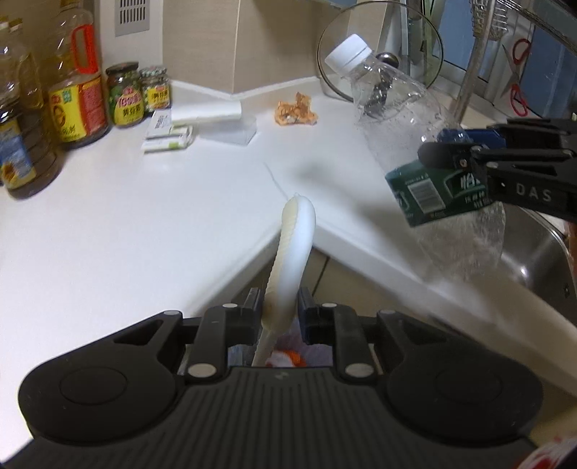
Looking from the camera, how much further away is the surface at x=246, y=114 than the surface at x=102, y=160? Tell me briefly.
Approximately 11.2 centimetres.
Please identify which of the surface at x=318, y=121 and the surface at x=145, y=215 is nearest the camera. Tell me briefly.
It's the surface at x=145, y=215.
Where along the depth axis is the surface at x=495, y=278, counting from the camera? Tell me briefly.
Its depth is about 27.1 centimetres.
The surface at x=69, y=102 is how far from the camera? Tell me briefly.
I'd estimate 30.4 centimetres.
